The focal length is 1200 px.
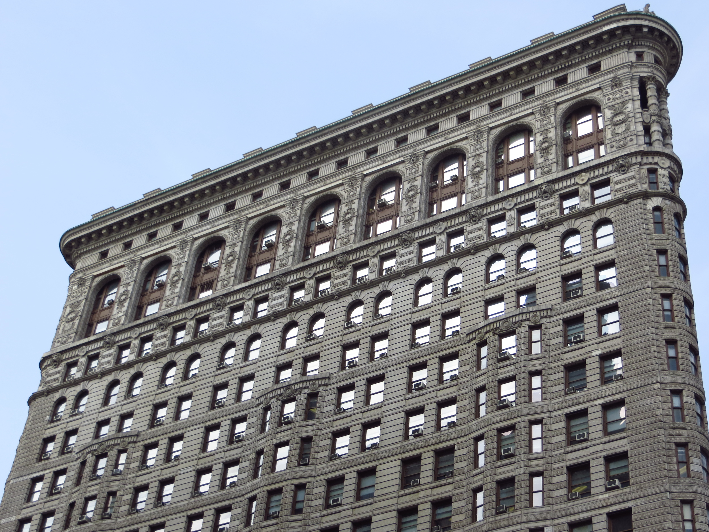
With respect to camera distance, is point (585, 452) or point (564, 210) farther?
point (564, 210)

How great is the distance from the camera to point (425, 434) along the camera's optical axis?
234ft

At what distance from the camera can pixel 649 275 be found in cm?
6994

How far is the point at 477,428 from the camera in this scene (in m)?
68.8

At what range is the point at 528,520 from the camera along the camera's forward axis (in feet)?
205

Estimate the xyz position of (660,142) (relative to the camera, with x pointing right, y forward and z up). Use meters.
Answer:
(19.87, 78.31, 8.06)

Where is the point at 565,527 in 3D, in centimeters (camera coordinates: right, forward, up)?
(1072, 6122, -1329)

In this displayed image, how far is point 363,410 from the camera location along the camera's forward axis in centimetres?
7500

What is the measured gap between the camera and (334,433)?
75250 millimetres

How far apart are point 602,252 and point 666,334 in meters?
8.12

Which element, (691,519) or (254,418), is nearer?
(691,519)

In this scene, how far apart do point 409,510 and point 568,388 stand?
11359mm

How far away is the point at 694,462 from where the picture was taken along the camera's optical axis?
61062mm

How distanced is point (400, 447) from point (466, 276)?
12917 millimetres

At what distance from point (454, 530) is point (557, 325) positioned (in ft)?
45.2

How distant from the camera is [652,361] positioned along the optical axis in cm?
6556

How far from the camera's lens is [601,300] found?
70.4 m

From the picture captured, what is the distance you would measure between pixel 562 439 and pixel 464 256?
58.7 ft

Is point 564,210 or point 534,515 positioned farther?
point 564,210

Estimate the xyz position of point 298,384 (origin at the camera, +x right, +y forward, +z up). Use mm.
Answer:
(-3689, 78938, -7787)

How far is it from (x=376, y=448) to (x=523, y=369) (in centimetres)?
1027
